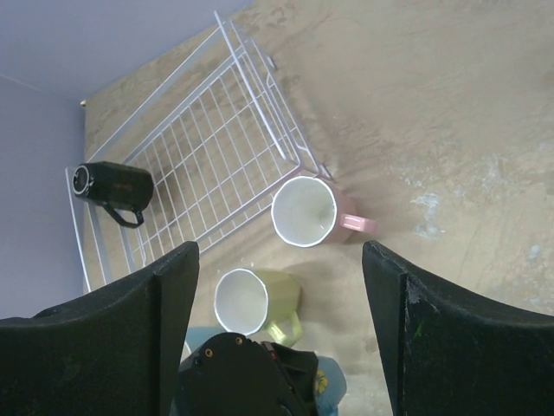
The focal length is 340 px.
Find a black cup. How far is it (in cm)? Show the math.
Pixel: (112, 184)
Edge pixels: (106, 210), (118, 163)
Span in the image = √((118 − 106)² + (210 − 163)²) = 49 px
True span ≈ 8.3 cm
Depth = focal length × true span / span in the image = 340 × 8.3 / 49 = 57.6 cm
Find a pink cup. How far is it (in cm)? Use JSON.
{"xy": [305, 211], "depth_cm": 46.2}
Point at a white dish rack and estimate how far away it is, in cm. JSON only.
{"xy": [217, 156], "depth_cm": 61.5}
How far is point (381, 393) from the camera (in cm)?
43.2
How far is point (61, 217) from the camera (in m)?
0.800
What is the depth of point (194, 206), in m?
0.630
